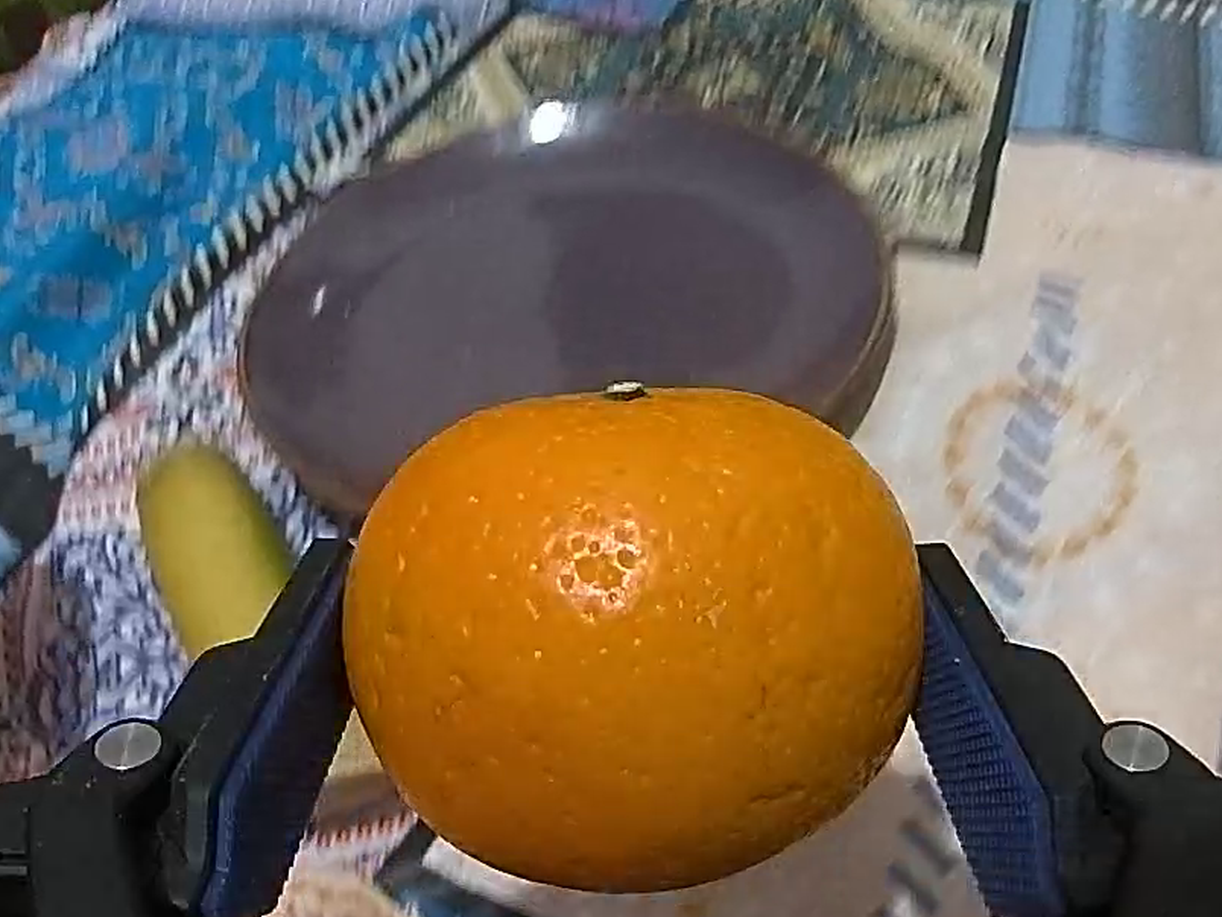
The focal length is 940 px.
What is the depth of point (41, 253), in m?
0.330
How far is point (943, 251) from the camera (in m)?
0.285
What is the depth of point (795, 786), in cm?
8.4
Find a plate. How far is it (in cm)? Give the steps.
Pixel: (587, 245)
Edges: (243, 349), (878, 230)
Size in the image = sqrt((878 - 243)^2 + (349 - 230)^2) = 646 px
Actual size: about 19.3 cm
Depth = focal length * actual size / size in the image = 940 * 19.3 / 646 = 28.1 cm
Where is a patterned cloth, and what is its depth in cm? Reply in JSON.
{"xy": [882, 79], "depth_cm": 36.0}
